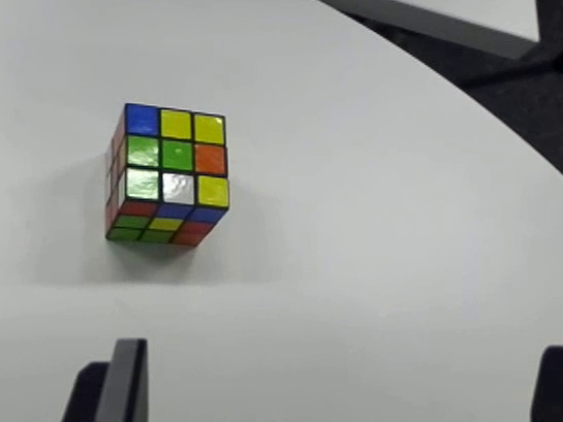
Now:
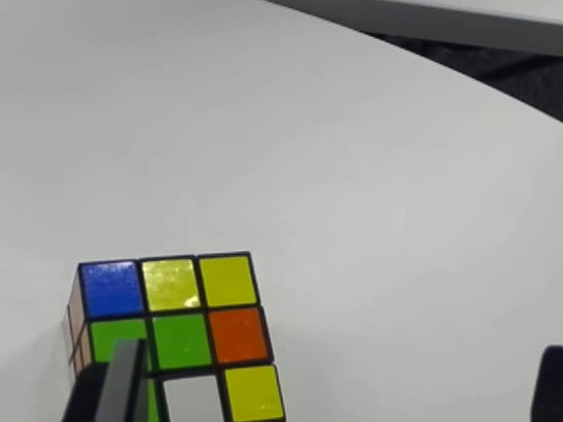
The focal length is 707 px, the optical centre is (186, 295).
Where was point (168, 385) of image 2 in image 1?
[164, 177]
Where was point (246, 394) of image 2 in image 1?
[208, 191]
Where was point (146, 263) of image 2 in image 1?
[163, 110]
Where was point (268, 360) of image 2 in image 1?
[224, 176]
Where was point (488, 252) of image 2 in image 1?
[391, 166]
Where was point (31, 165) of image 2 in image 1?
[99, 55]
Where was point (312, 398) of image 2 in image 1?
[254, 224]
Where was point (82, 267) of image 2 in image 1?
[127, 106]
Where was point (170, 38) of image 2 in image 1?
out of view
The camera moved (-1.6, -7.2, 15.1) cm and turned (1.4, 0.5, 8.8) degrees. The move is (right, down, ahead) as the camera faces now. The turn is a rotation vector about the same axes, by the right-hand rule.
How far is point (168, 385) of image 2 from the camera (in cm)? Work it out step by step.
Same point in image 1: (164, 177)
Lens distortion: small
Corrected for the turn = (164, 177) rotated by (-1.4, -0.5, -8.8) degrees = (142, 200)
Parallax in y = 200 - 385 = -185 px
Pixels from centre = 200 - 295 = -95 px
Depth = (focal length * move down - pixels from centre * move ahead) / parallax = (707 * (-7.2) - (-95) * 15.1) / (-185) = (-5090.4 - (-1434.5)) / (-185) = -3655.9 / (-185) = 19.8 cm
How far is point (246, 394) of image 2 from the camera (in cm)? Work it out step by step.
Same point in image 1: (208, 191)
Lens distortion: small
Corrected for the turn = (208, 191) rotated by (-1.4, -0.5, -8.8) degrees = (187, 207)
Parallax in y = 207 - 394 = -187 px
Pixels from centre = 207 - 295 = -88 px
Depth = (focal length * move down - pixels from centre * move ahead) / parallax = (707 * (-7.2) - (-88) * 15.1) / (-187) = (-5090.4 - (-1328.8)) / (-187) = -3761.6 / (-187) = 20.1 cm
